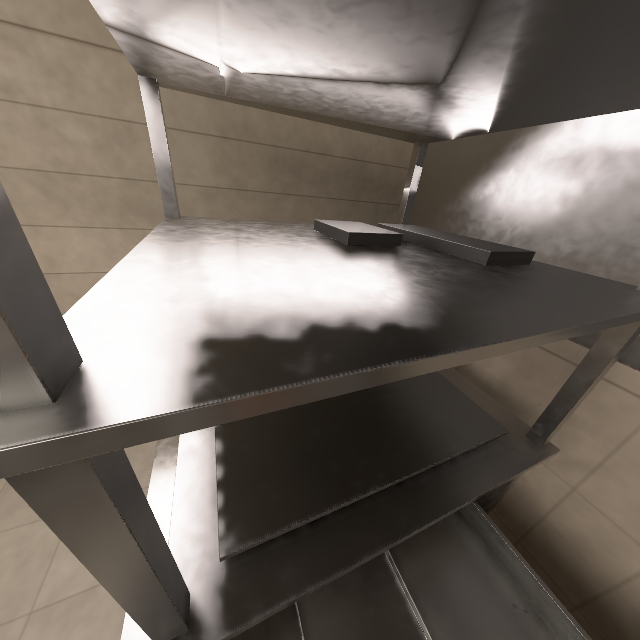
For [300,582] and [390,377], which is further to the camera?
[300,582]

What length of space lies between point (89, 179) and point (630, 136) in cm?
271.6

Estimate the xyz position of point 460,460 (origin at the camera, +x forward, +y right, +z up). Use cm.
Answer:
(94.8, 55.3, -55.3)

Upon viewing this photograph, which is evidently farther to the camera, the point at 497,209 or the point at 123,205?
the point at 123,205

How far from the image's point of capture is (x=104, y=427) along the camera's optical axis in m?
0.189

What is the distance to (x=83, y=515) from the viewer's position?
0.891 ft

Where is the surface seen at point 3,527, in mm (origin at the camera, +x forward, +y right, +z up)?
(1591, -2090, -1370)

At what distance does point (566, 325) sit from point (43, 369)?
0.734 meters

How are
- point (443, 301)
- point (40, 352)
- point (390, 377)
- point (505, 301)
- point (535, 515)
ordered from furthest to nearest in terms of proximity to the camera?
point (535, 515)
point (505, 301)
point (443, 301)
point (390, 377)
point (40, 352)

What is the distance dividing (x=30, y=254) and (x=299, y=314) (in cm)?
28.4

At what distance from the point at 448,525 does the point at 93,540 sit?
4.481 feet

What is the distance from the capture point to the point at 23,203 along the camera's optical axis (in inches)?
55.35

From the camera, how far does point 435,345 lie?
0.345 meters

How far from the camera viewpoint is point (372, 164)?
2.057m

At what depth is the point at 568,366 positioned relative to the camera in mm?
1228

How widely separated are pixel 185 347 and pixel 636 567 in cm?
207.5

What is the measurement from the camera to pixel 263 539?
638 mm

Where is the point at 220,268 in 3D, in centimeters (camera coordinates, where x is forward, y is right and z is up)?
(55.8, -23.0, 11.9)

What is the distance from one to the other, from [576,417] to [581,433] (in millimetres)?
78

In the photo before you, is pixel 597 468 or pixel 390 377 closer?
pixel 390 377

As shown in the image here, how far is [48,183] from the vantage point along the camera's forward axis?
1.406 metres

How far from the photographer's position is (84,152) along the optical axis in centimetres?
140.3

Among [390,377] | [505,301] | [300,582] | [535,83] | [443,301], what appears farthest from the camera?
[535,83]
